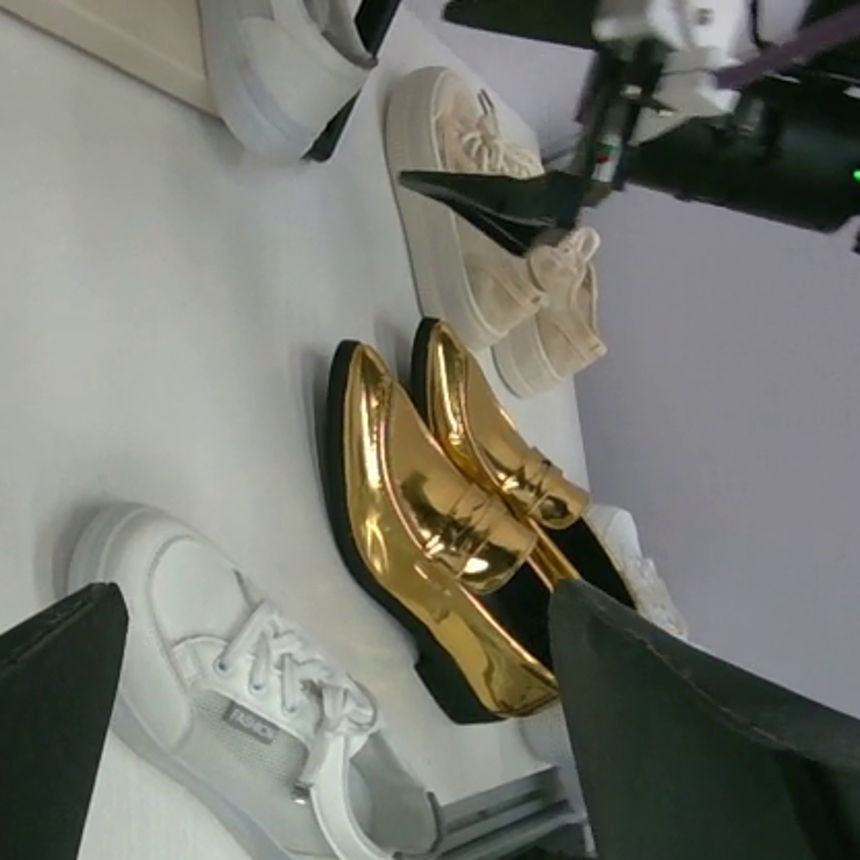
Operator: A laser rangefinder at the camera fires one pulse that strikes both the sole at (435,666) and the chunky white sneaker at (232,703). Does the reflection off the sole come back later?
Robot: yes
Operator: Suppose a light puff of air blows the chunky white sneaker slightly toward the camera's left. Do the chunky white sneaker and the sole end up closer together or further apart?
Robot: further apart
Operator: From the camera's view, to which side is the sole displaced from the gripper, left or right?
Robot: right
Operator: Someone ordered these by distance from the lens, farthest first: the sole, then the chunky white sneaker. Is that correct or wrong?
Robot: correct
